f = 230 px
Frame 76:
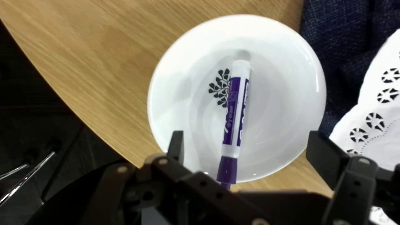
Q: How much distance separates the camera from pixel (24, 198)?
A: 122.9 centimetres.
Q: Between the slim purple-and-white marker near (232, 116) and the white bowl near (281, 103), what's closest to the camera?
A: The slim purple-and-white marker.
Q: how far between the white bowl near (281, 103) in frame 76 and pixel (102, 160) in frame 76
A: 108.5 centimetres.
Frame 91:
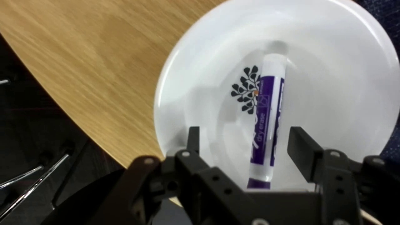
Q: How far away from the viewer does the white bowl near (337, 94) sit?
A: 17.7 centimetres.
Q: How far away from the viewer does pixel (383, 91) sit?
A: 15.2 centimetres.
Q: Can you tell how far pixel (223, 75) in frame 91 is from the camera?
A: 18.5 centimetres.
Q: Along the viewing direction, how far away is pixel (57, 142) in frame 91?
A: 110.9 centimetres.
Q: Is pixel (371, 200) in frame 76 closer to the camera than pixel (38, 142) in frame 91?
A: Yes.
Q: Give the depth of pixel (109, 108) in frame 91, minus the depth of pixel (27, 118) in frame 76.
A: -86.1 centimetres.
